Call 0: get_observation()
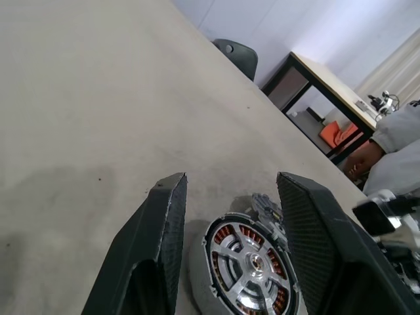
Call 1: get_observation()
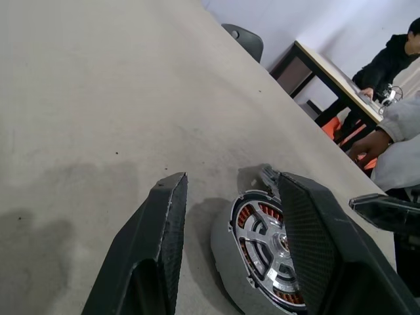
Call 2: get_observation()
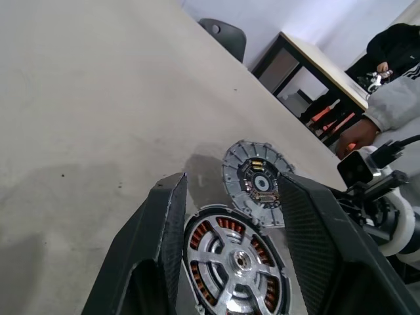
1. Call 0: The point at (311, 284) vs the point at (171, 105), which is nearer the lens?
the point at (311, 284)
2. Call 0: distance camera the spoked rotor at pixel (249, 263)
about 19.7 centimetres
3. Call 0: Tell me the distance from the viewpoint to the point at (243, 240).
about 21.1 centimetres
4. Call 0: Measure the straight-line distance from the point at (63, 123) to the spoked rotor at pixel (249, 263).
about 19.1 centimetres
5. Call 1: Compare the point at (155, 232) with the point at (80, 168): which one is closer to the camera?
the point at (155, 232)
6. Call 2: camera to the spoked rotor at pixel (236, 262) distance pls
about 17.5 centimetres
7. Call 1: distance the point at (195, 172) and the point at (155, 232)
about 16.1 centimetres
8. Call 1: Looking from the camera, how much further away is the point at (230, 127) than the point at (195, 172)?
about 9.3 centimetres
